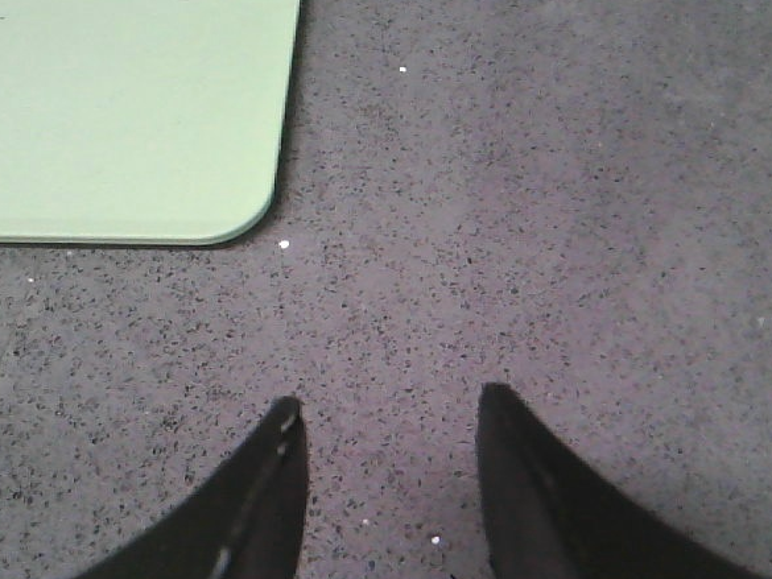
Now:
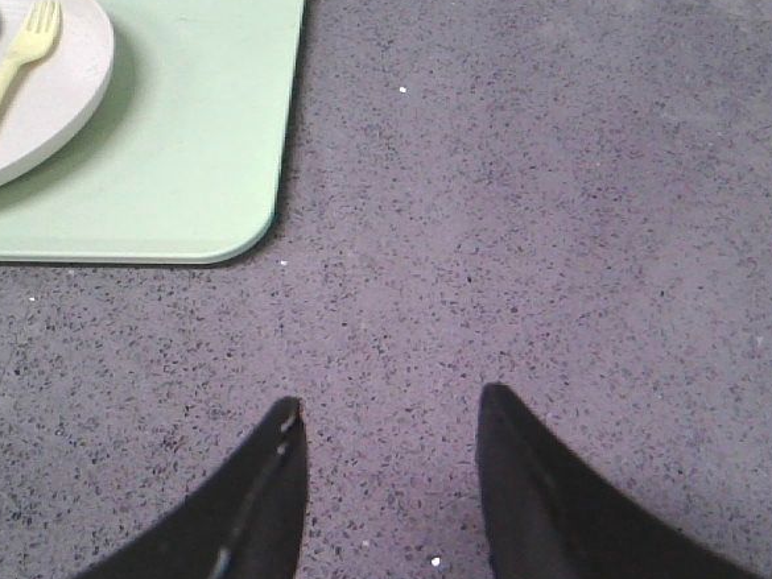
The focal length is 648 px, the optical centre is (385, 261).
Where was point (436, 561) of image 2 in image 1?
[435, 539]
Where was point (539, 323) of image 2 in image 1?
[539, 304]
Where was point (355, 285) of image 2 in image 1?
[355, 266]
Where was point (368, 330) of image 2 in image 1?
[368, 311]
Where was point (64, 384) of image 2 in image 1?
[63, 365]
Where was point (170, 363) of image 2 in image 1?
[170, 344]
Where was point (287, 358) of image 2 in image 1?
[286, 339]
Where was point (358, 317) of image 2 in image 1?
[358, 298]
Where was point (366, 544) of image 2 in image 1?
[366, 522]
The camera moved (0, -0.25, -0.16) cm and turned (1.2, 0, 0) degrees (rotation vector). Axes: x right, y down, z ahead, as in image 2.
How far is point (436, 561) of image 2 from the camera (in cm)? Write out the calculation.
In image 1: (435, 539)
Lens distortion: small
With the camera's turn undone = (435, 539) rotated by (-1.2, 0, 0) degrees = (435, 555)
Shift in y = 555 - 561 = -6 px, too small to triangulate
Estimated depth ~ 25.3 cm
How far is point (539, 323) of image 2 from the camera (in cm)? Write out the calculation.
In image 1: (539, 304)
Lens distortion: small
With the camera's turn undone = (539, 304) rotated by (-1.2, 0, 0) degrees = (539, 318)
Shift in y = 318 - 323 = -5 px, too small to triangulate
Estimated depth ~ 31.1 cm
